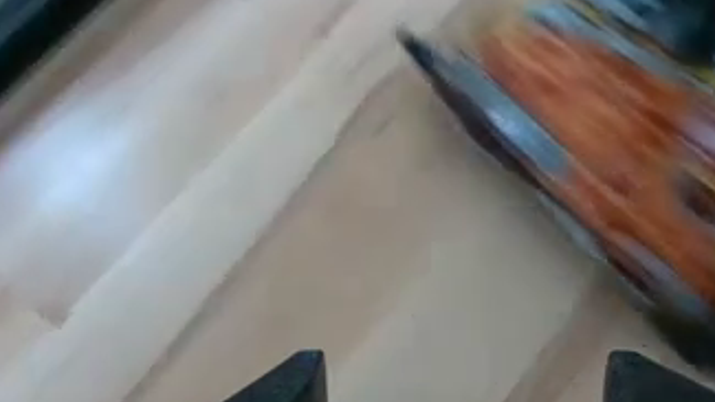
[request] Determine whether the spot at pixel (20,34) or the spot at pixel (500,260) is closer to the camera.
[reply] spot at pixel (500,260)
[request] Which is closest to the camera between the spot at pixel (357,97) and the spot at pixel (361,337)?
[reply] spot at pixel (361,337)
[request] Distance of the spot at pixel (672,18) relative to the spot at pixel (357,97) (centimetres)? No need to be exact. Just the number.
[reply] 11
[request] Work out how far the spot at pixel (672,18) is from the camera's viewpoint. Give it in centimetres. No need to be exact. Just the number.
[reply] 21
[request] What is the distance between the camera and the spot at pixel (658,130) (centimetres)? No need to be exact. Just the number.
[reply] 20
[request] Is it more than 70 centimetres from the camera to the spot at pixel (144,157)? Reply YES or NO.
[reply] NO
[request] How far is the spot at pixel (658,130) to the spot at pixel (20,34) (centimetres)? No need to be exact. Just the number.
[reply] 24
